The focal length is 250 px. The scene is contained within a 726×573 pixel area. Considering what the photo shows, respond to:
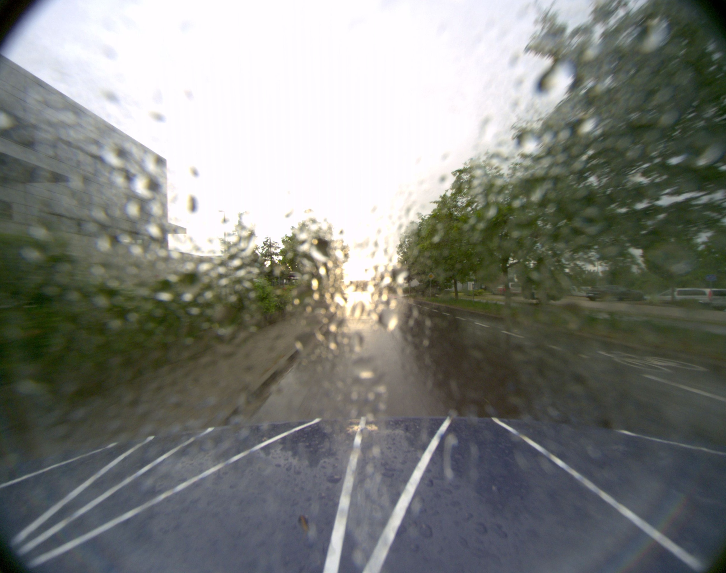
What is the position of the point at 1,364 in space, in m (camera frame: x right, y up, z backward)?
(-3.58, -0.74, -2.51)

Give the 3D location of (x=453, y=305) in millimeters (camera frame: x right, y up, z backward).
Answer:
(6259, -1121, -17901)

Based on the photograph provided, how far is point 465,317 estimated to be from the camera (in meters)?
12.7

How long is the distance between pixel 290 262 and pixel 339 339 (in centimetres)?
2615

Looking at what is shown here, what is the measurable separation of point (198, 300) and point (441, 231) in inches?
440

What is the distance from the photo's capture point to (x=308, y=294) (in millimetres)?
18116

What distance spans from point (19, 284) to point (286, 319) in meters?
9.67

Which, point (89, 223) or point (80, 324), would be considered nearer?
point (80, 324)

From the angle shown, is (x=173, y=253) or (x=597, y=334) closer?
(x=597, y=334)

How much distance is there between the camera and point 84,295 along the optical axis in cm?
352

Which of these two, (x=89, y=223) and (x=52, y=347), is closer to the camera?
(x=52, y=347)

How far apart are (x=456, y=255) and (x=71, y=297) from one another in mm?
15730

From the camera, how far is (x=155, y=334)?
462 centimetres

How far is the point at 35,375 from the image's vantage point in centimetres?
303

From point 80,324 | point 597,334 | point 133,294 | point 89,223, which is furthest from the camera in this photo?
point 89,223

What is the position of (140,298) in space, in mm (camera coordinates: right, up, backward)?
(-4210, -175, -4796)

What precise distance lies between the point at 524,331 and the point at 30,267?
10934mm

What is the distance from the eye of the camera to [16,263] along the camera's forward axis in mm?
2663

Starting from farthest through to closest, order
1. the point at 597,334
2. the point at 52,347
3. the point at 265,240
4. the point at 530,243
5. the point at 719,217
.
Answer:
1. the point at 265,240
2. the point at 530,243
3. the point at 597,334
4. the point at 719,217
5. the point at 52,347

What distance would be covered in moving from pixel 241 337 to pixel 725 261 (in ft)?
303

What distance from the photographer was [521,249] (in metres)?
12.6

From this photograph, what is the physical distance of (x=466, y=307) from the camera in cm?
1574

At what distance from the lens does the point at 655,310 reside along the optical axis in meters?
17.0
